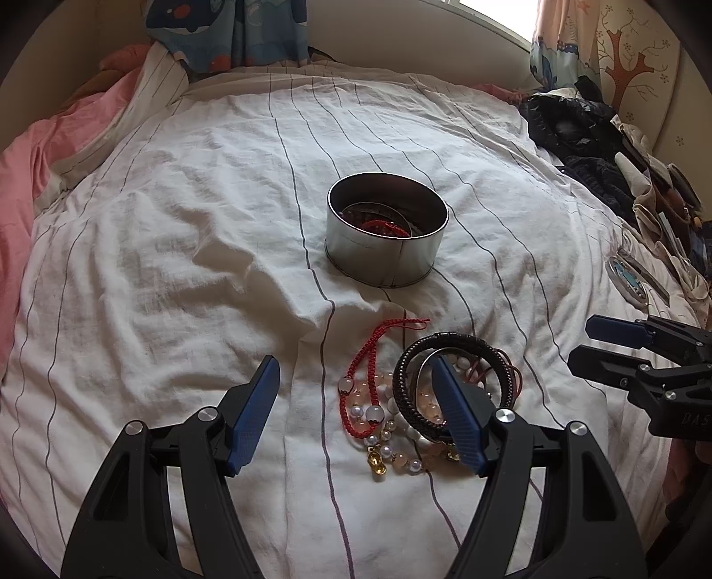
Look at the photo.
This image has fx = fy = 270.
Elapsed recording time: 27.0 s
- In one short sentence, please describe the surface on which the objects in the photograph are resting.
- The objects are resting on a wrinkled white sheet with thin dark stripes.
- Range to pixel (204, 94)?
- Approximately 48.5 centimeters
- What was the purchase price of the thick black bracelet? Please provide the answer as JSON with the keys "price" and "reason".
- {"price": null, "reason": "The purchase price cannot be determined from the photograph."}
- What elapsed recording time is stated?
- 27.0 s
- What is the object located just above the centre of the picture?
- A round, open metal tin
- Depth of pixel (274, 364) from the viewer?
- Approximately 11.3 centimeters
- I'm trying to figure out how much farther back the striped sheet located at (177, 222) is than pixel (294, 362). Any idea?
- Approximately 4.1 centimeters
